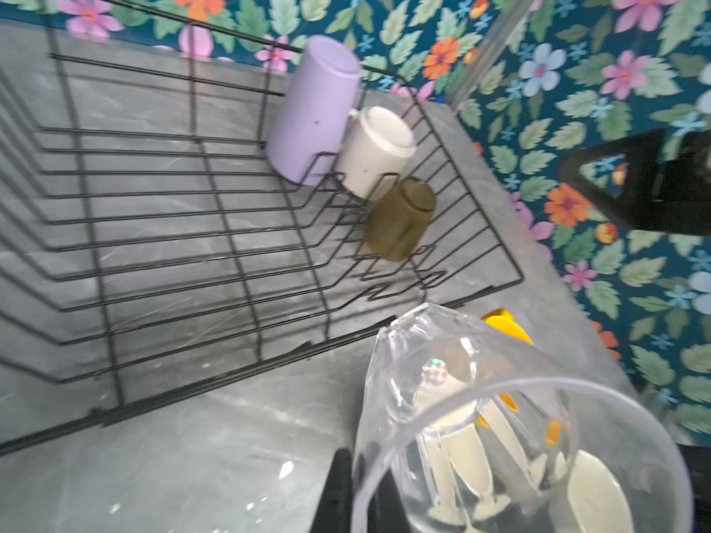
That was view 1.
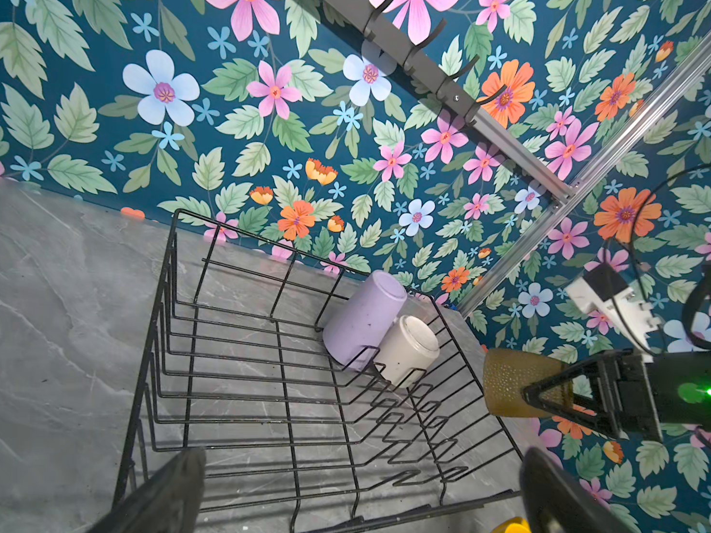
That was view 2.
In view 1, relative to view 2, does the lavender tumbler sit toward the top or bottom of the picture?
top
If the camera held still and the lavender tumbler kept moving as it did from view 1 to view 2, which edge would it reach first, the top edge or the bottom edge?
the bottom edge
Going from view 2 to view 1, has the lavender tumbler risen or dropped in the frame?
risen
